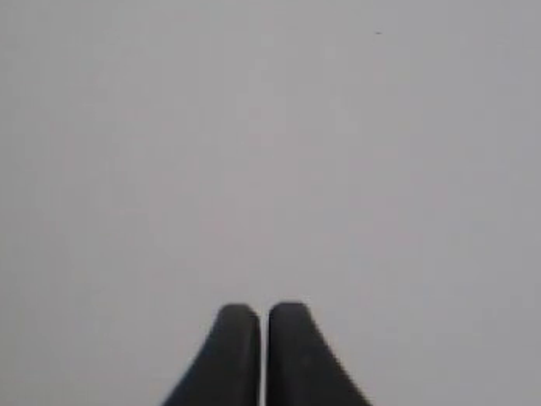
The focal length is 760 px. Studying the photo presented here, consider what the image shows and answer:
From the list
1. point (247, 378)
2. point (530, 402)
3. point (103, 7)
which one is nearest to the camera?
point (247, 378)

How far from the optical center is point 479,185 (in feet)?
2.002

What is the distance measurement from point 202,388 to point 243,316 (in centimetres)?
2.5

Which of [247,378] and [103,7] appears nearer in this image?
[247,378]

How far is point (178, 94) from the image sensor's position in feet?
1.902

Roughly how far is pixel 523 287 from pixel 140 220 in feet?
1.019

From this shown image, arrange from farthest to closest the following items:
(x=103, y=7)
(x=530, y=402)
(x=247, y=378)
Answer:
(x=530, y=402) > (x=103, y=7) > (x=247, y=378)

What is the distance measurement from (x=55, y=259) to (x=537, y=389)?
0.401 meters

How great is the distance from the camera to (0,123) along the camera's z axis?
57.4 centimetres

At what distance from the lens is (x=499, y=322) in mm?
630

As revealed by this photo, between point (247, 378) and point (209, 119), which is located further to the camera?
point (209, 119)

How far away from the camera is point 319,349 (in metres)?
0.099

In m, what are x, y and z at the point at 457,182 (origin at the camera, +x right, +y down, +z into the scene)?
(0.149, -0.016, 0.609)

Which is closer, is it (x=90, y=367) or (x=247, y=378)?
(x=247, y=378)

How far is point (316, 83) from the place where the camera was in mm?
586

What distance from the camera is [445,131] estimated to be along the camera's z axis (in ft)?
1.968

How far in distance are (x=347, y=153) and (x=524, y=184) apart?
145 millimetres

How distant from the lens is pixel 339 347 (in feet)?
2.045

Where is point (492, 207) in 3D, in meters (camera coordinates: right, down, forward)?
(0.177, 0.003, 0.614)

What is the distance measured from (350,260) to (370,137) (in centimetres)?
9.9

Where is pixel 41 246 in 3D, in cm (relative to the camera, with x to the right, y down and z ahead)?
(-17.6, 3.3, 59.2)

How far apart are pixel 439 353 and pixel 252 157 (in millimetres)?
220

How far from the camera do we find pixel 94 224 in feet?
1.944
